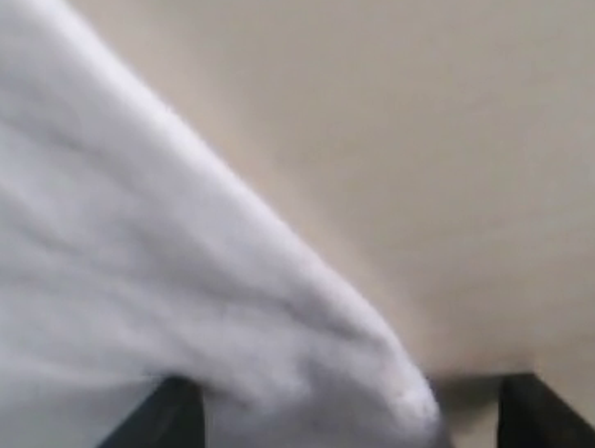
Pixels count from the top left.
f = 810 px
Report the depth value at the surface at (543,368). Roughly is fine.

115 mm

From the surface at (289,82), how far is the surface at (556,306)? Roughly is fine.

49 mm

What is the distance between the camera and the surface at (212,442)? Roughly is fine.

129 mm

Depth of the surface at (556,306) minus depth of the surface at (289,82)? Roughly is fine.

23 mm

Tell me the distance between the camera and the surface at (79,27). Roughly is fine.

77 mm

From where this photo was taken, how far away is the surface at (100,391)? Roughly is fine.

121 mm

How far from the camera would you say the surface at (256,50) is? Roughly is fine.

79 mm

